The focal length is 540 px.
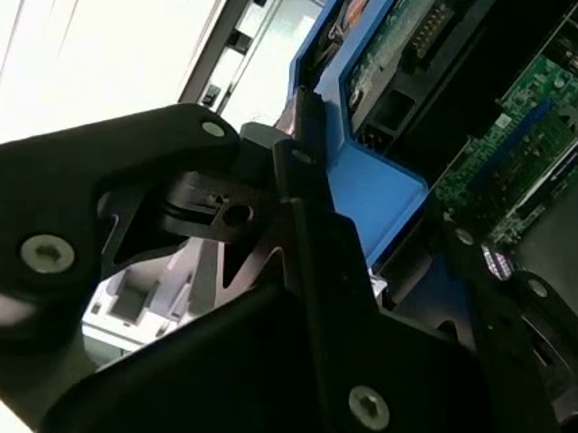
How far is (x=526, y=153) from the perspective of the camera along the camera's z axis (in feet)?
1.44

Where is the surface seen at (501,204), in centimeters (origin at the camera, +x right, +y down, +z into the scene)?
(17.9, -1.0, 44.1)

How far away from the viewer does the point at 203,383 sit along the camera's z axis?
67mm

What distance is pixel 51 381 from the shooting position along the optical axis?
68mm

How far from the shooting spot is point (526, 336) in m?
0.10

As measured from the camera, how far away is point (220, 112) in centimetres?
31.4

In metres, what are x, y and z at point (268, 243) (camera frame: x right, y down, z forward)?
(-0.004, 0.005, 0.099)

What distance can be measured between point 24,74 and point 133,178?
1.483 feet

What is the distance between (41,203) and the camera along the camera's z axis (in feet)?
0.25

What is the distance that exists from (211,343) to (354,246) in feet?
0.10

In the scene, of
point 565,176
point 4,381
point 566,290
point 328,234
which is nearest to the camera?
point 4,381

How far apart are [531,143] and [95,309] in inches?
19.79

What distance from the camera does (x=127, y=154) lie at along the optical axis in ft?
0.30

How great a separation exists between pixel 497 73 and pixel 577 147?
0.32 meters

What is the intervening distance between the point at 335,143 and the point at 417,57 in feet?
0.09

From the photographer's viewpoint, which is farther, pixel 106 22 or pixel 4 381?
pixel 106 22

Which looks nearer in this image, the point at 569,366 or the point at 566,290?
the point at 569,366

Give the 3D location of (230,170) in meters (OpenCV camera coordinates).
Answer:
(-0.012, -0.009, 0.109)

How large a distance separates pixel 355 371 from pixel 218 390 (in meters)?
0.02

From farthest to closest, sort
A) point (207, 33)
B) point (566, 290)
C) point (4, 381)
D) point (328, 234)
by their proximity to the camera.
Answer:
point (566, 290)
point (207, 33)
point (328, 234)
point (4, 381)

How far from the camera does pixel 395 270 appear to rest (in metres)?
0.14

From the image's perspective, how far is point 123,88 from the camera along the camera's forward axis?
1.567ft

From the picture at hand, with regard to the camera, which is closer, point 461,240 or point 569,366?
point 569,366
